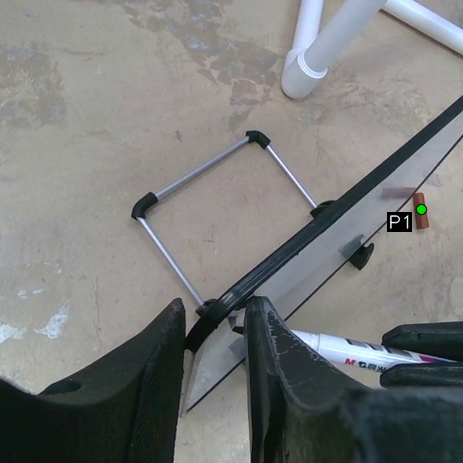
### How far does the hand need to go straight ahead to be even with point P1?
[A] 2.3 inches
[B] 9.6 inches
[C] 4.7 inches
[B]

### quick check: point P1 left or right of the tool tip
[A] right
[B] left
[A]

